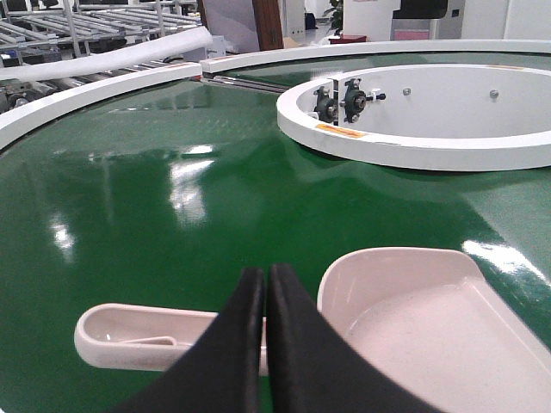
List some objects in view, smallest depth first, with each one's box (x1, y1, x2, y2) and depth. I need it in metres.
1. black mechanical part: [314, 86, 338, 123], 0.955 m
2. black mechanical part: [344, 78, 368, 123], 1.031 m

